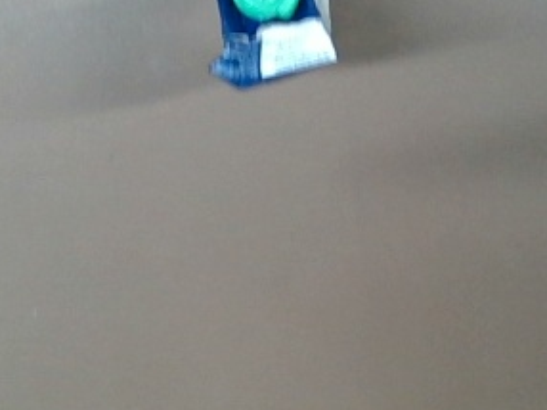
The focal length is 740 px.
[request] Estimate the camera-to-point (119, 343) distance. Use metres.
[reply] 0.64 meters.
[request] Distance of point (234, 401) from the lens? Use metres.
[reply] 0.65 meters.
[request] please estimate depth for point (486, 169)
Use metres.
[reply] 0.58 meters.
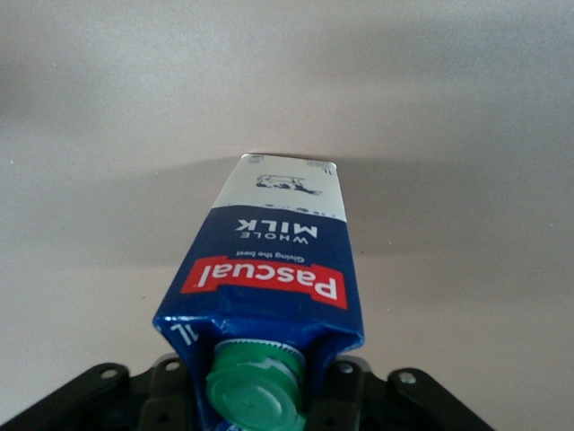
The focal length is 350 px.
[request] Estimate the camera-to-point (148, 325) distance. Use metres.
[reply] 0.35 meters.
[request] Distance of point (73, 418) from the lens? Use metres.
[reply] 0.09 meters.
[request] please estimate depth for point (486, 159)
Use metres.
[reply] 0.27 meters.
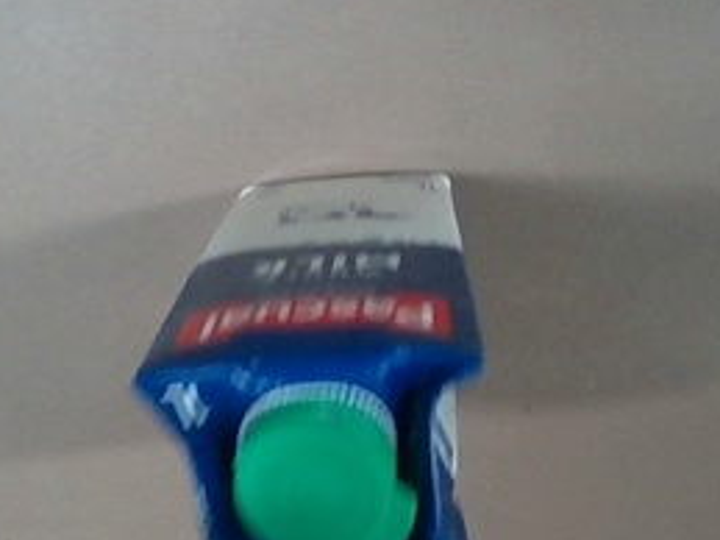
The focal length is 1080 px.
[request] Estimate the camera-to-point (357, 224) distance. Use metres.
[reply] 0.29 meters.
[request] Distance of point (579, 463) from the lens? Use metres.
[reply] 0.41 meters.
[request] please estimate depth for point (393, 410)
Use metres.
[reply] 0.21 meters.
